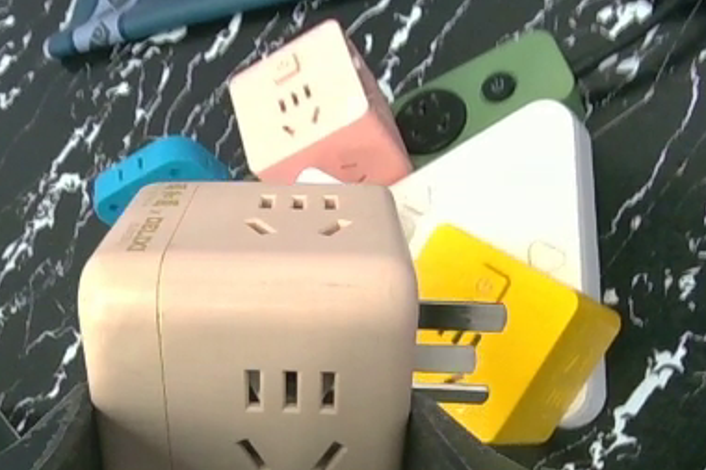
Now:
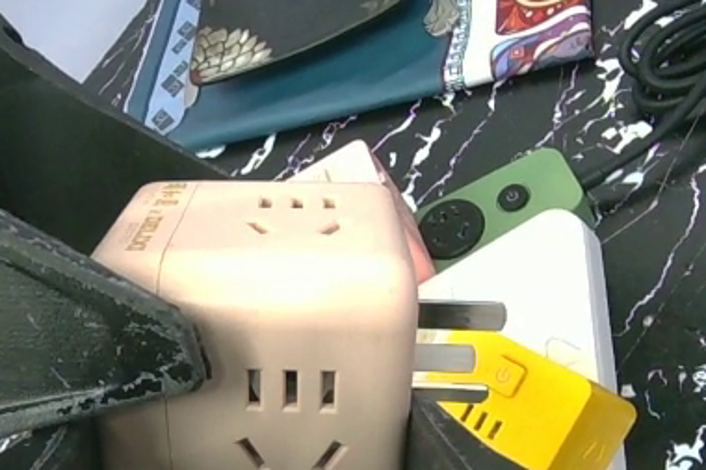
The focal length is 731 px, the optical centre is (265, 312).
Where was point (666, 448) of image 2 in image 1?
[647, 356]
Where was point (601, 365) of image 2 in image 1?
[585, 271]
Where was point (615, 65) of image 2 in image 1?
out of view
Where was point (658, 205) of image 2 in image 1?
[654, 95]
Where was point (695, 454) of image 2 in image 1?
[677, 362]
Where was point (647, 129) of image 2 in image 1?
[647, 8]
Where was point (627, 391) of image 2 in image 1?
[610, 296]
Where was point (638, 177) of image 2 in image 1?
[633, 63]
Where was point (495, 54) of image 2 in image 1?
out of view
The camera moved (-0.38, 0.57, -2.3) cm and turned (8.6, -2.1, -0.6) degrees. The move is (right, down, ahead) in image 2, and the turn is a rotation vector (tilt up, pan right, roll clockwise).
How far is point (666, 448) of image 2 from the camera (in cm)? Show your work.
In image 1: (647, 356)
Lens distortion: small
Without the rotation = (647, 356) rotated by (-8.6, 2.1, 0.6) degrees = (689, 474)
Parallax in y = 474 - 448 = 26 px
Pixels from centre = 474 - 312 = 162 px
Depth = (focal length * move down - pixels from centre * move ahead) / parallax = (731 * 0.57 - 162 * (-2.3)) / 26 = (416.67 - (-372.6)) / 26 = 789.27 / 26 = 30.4 cm
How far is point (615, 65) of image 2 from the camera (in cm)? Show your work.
In image 1: out of view, so can't triangulate
Estimated depth: about 41.3 cm
